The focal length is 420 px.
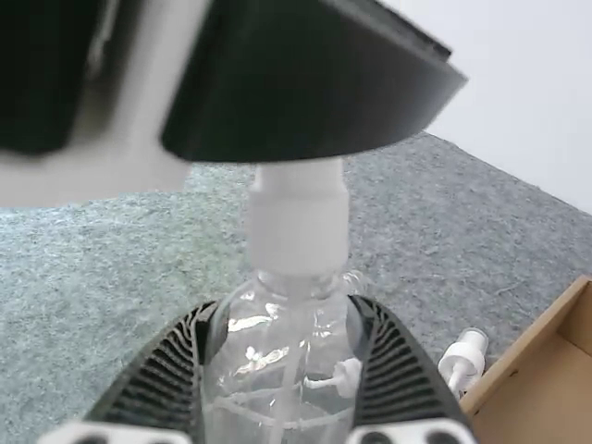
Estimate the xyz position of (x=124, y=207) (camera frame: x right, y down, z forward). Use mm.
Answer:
(-138, -12, 321)

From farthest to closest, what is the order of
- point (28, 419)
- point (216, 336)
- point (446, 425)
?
1. point (28, 419)
2. point (216, 336)
3. point (446, 425)

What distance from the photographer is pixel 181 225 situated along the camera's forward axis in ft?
1.02

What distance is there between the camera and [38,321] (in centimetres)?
24.7

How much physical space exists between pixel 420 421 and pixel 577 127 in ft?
1.29

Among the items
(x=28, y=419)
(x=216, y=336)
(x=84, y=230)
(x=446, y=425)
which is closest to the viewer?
(x=446, y=425)

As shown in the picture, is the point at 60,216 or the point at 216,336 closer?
the point at 216,336

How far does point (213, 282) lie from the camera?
10.84 inches

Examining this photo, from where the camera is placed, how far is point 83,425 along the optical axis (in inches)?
2.89

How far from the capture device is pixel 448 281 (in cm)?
30.1

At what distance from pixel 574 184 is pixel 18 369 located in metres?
0.46

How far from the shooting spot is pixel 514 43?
38.7cm

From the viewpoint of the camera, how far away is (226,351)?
108 mm

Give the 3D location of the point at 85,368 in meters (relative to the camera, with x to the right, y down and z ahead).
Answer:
(-0.119, 0.080, 0.229)

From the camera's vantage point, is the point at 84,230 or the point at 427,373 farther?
the point at 84,230

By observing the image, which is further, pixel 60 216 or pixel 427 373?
pixel 60 216

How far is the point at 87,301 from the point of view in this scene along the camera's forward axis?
259 millimetres

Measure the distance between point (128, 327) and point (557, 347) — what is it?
0.27 metres

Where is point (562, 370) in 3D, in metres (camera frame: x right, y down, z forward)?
(0.157, 0.090, 0.254)

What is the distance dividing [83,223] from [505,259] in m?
0.32

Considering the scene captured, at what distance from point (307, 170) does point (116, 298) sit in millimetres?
218

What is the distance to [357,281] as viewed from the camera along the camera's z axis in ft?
0.95

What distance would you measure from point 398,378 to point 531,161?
39.2cm
